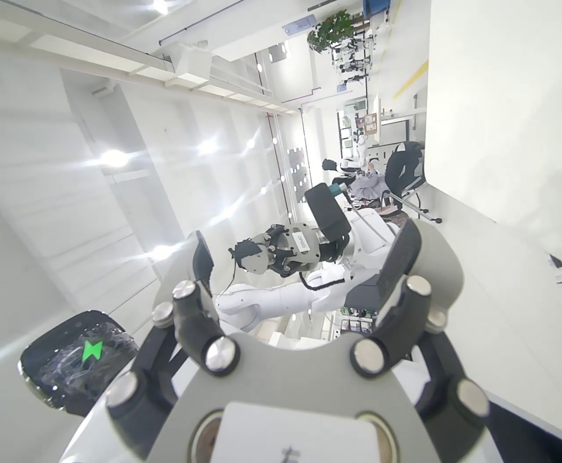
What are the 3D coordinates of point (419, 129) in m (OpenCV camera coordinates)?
(1.732, -1.231, 2.773)

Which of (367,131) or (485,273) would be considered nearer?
(485,273)

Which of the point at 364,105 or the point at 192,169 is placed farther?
the point at 364,105

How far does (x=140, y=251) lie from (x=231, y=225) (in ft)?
6.883

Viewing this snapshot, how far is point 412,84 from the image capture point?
2.929 m

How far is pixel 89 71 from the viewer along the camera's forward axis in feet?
11.459

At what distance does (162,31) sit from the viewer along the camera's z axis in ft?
13.206

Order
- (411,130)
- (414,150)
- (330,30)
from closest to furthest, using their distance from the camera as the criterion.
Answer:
1. (414,150)
2. (411,130)
3. (330,30)

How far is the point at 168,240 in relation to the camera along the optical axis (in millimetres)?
4561

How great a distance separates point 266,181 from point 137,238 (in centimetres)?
396.1

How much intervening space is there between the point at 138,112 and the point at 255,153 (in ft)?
10.384

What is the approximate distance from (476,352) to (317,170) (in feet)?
19.983

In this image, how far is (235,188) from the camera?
582.6cm

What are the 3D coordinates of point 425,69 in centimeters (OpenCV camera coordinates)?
(158.1, -182.3, 243.3)

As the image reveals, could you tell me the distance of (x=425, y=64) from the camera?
239.5 cm

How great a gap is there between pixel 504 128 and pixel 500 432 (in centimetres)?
47.0

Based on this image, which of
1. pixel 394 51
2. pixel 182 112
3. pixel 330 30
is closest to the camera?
pixel 394 51

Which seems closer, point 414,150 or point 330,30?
point 414,150

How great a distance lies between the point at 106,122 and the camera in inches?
156.69

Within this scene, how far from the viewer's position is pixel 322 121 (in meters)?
6.447

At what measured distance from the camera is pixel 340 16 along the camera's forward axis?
4.022 metres

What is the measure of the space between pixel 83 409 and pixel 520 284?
1949 millimetres

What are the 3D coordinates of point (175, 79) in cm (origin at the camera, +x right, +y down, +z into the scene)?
(-274.0, -308.0, 438.4)
